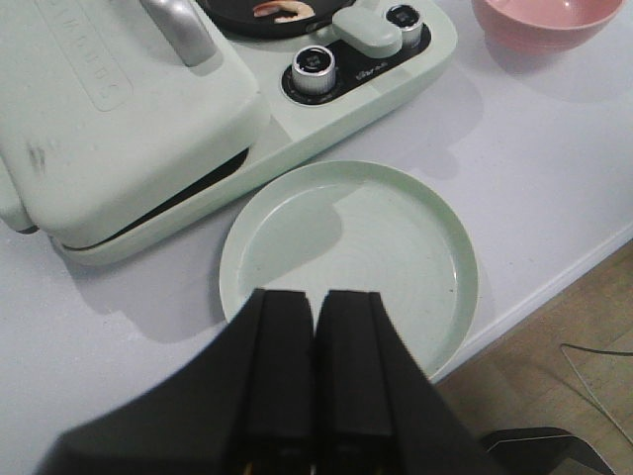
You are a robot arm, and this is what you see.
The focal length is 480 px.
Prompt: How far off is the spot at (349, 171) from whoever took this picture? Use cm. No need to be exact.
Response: ~39 centimetres

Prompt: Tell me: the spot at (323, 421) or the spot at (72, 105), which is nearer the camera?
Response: the spot at (323, 421)

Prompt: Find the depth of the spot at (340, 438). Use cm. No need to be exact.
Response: ~7 centimetres

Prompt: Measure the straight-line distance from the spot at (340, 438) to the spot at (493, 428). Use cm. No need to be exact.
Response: ~109 centimetres

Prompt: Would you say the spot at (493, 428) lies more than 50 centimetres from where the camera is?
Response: yes

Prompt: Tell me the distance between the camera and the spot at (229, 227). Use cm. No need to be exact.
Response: ~39 centimetres

